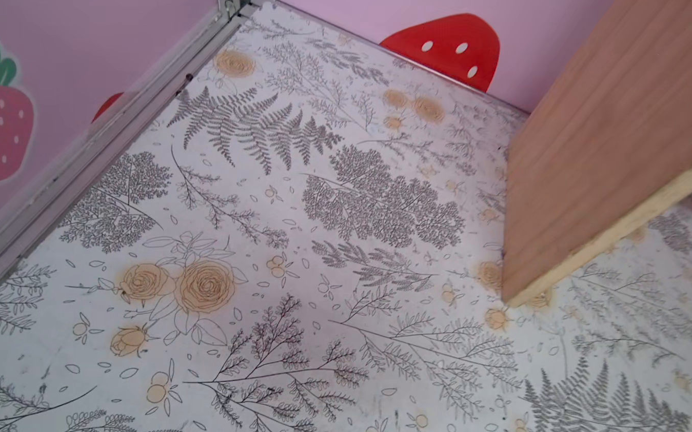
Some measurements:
The depth of the spot at (331, 348) is 0.242 meters.
The depth of the spot at (468, 370) is 0.249 meters.
The depth of the spot at (469, 239) is 0.319 meters.
The depth of the spot at (494, 242) is 0.322 meters.
The depth of the spot at (44, 26) is 0.296 meters.
